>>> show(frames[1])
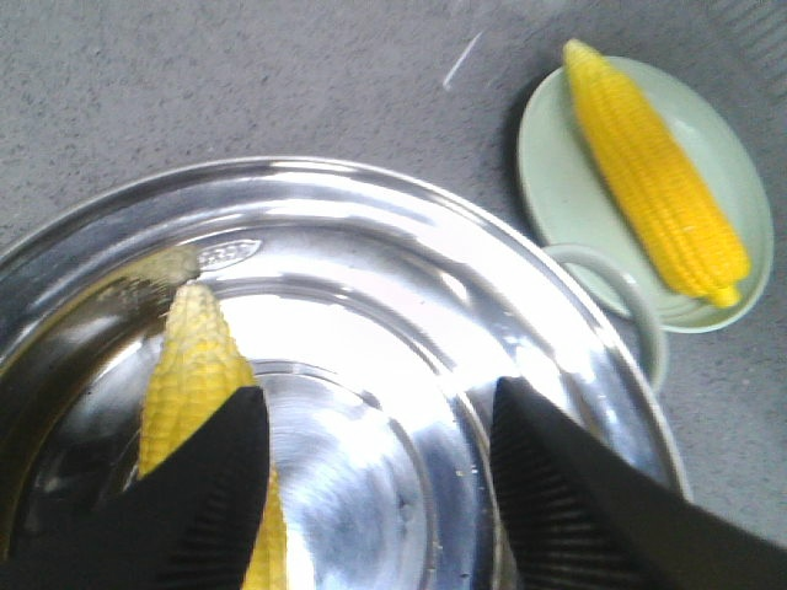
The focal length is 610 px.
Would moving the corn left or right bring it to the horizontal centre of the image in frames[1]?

Left.

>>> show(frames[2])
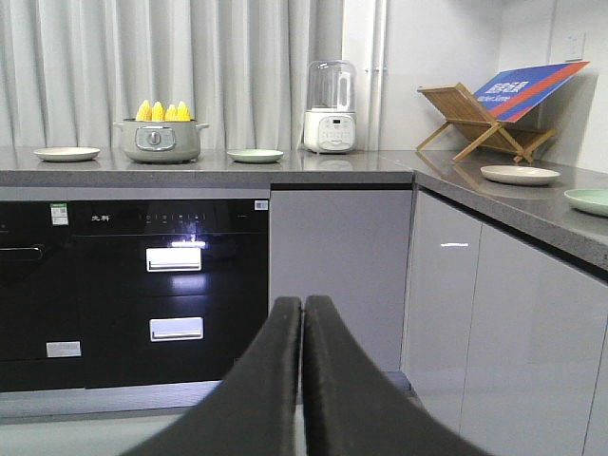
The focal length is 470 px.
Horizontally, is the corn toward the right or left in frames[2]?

Left.

